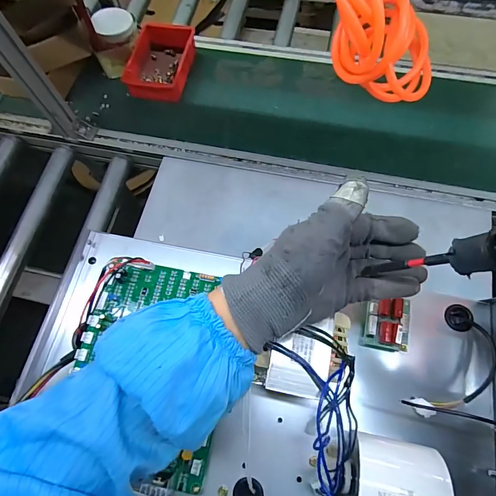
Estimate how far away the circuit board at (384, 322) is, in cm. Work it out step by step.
Edge pixels: (386, 299), (387, 351)
True span ≈ 5.4 cm
Apparent span = sqrt((387 - 386)^2 + (351 - 299)^2) = 52 px
Focal length ≈ 340 px
Depth = focal length * true span / apparent span = 340 * 5.4 / 52 = 35.3 cm
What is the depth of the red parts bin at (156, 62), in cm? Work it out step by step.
Edge pixels: (157, 23), (158, 101)
True span ≈ 19.2 cm
Apparent span = sqrt((158 - 157)^2 + (101 - 23)^2) = 78 px
Depth = focal length * true span / apparent span = 340 * 19.2 / 78 = 83.7 cm
